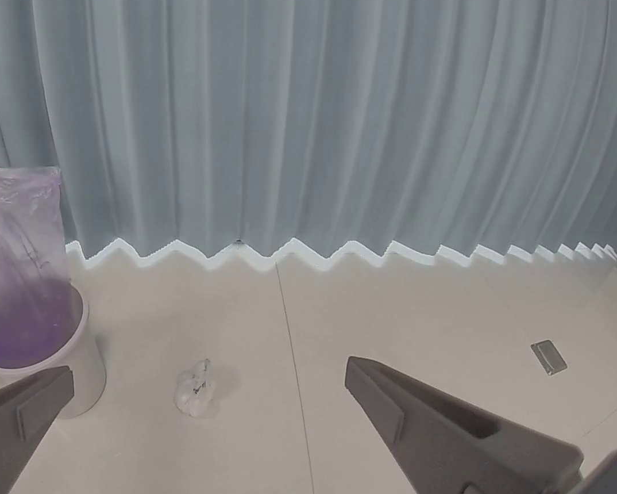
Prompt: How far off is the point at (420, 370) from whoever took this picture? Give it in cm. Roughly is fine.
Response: 73 cm.

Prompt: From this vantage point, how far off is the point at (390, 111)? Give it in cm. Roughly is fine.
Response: 77 cm.

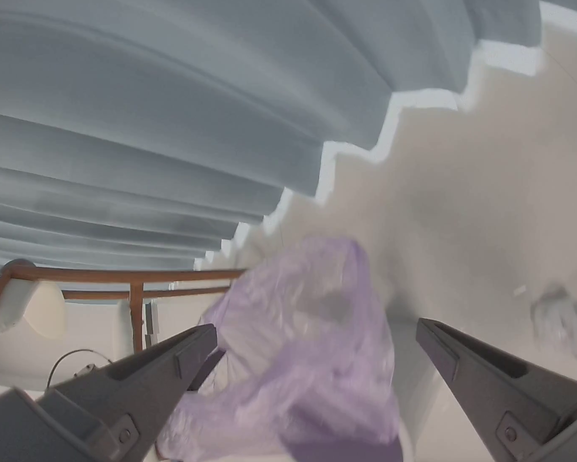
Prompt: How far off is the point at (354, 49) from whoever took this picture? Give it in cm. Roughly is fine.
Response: 29 cm.

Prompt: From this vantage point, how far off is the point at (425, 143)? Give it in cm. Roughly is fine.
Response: 35 cm.

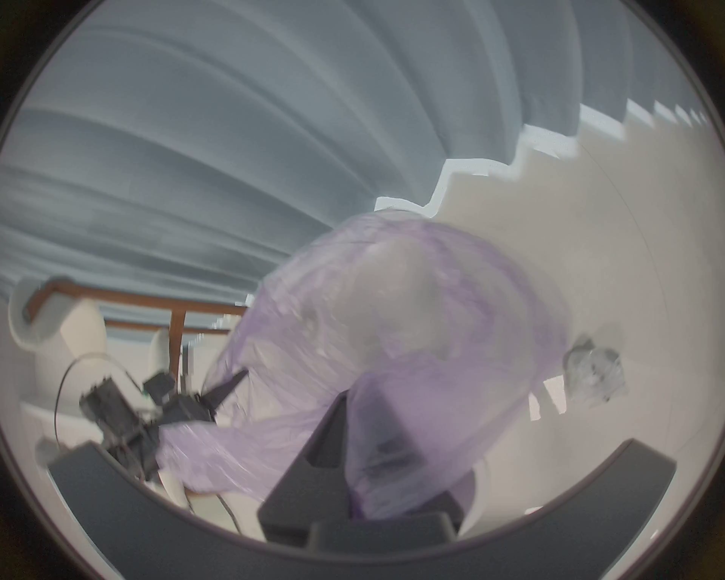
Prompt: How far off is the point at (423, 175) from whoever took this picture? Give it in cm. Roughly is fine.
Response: 36 cm.

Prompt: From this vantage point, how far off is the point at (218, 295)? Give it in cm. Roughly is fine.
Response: 73 cm.

